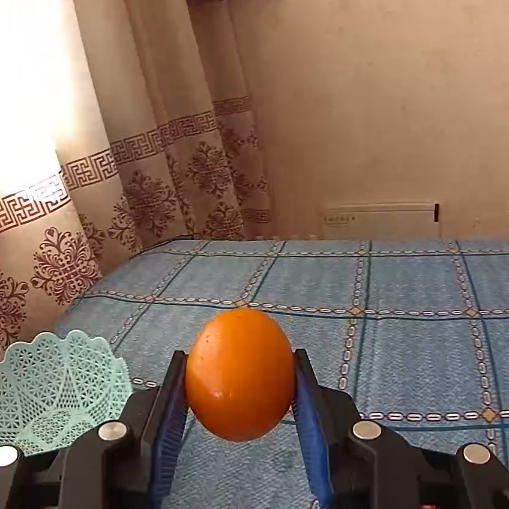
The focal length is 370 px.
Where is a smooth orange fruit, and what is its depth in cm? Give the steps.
Pixel: (241, 375)
Edge pixels: (185, 374), (295, 374)
Size in pixels = 295 − 185 = 110 px
Physical size ≈ 3.3 cm
Distance = focal length × physical size ÷ size in pixels = 370 × 3.3 ÷ 110 = 11.1 cm
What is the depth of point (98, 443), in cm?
7.1
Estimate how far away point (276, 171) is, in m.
1.247
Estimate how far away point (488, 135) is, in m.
0.916
